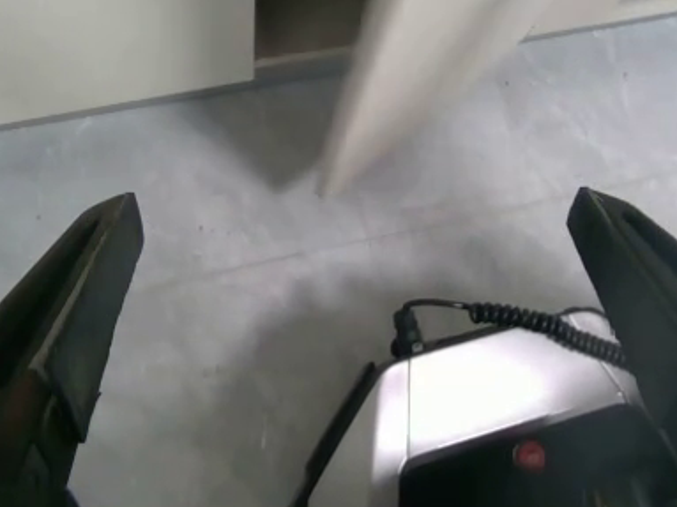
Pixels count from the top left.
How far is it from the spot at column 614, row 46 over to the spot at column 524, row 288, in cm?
48.0 cm
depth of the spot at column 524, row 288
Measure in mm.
856 mm
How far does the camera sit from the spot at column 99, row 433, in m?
0.718 m
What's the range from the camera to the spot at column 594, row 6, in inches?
32.4 in
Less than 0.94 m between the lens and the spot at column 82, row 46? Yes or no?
Yes
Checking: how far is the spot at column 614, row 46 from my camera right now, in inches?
39.2 in
